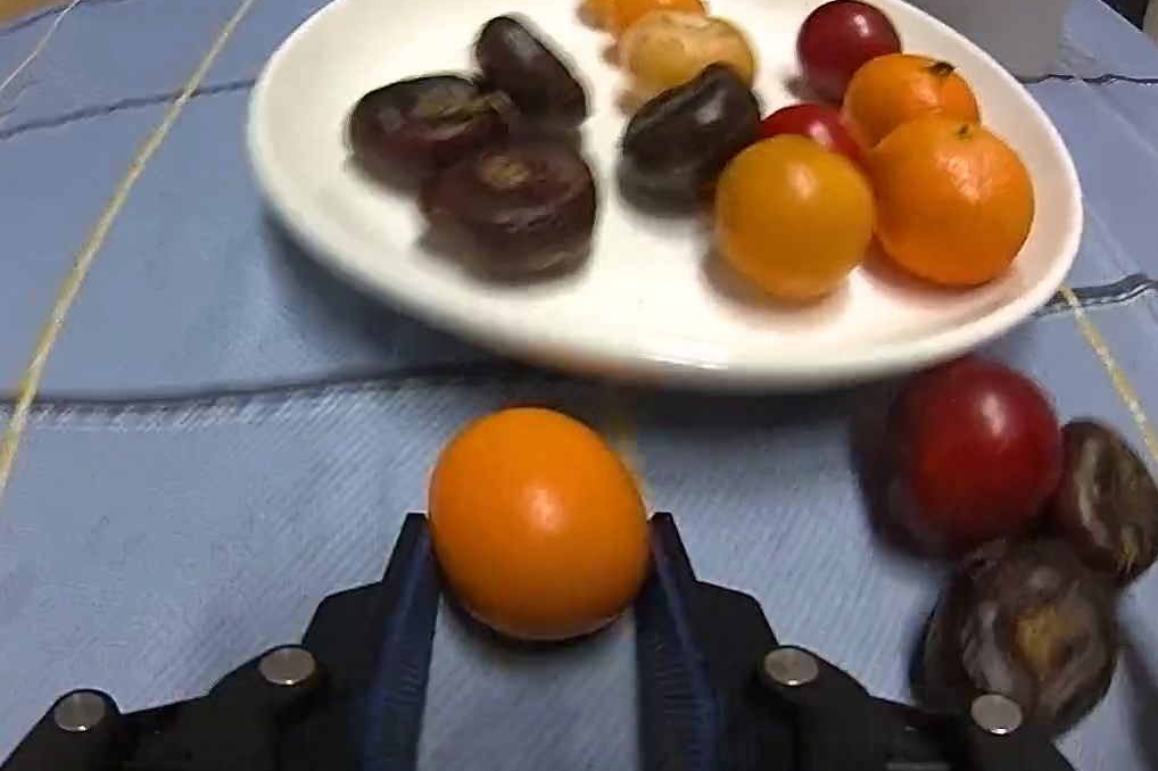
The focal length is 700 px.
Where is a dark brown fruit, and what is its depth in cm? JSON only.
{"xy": [518, 207], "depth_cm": 15.5}
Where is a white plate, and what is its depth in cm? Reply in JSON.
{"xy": [644, 309], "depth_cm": 16.2}
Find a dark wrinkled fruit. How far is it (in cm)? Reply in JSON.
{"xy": [681, 140], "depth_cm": 16.3}
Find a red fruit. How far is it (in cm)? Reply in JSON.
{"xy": [973, 432], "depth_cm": 10.9}
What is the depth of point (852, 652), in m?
0.115
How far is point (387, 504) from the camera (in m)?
0.138
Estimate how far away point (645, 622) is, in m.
0.117
